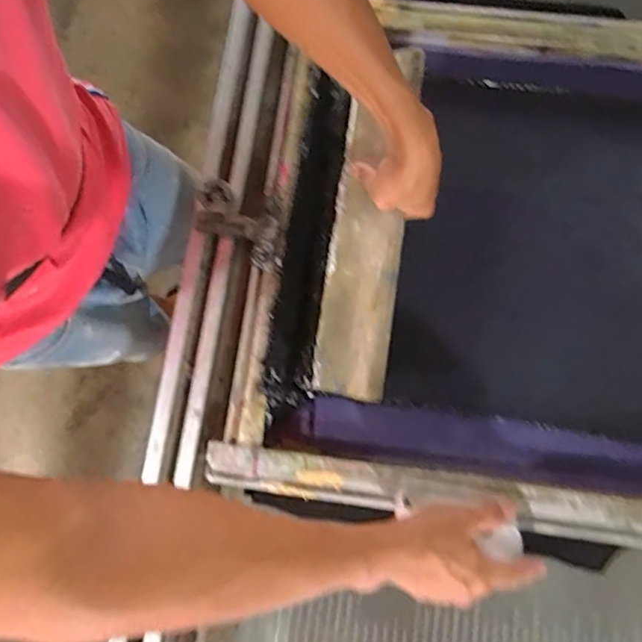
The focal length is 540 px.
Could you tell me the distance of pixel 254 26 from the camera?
60.4 centimetres

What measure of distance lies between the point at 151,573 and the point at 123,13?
145.1 centimetres

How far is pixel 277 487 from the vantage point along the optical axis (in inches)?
22.56

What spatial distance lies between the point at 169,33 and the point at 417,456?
50.84 inches

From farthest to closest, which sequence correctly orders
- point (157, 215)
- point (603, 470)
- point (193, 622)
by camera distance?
point (157, 215), point (603, 470), point (193, 622)

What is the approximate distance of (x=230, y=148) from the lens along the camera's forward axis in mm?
606

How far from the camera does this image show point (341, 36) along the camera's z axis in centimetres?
41.1

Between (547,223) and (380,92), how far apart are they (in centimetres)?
30.3

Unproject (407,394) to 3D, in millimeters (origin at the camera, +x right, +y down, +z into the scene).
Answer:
(95, 77, 597)

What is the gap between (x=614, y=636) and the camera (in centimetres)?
55.4

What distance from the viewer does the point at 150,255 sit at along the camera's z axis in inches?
26.46

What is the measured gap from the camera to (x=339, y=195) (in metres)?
0.57

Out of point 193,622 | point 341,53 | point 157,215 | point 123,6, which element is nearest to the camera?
point 193,622

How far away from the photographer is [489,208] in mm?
657

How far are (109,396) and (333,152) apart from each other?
3.213 ft

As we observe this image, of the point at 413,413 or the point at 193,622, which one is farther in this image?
the point at 413,413

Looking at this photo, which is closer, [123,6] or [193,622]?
[193,622]

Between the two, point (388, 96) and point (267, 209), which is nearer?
point (388, 96)

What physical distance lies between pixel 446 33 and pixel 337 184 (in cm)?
23.4

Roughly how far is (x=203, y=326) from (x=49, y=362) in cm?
21.5

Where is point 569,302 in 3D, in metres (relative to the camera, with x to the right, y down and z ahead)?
(0.287, -0.023, 0.613)

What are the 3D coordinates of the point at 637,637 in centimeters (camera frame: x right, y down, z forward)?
(30.7, 30.2, 54.9)

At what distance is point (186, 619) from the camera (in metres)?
0.34
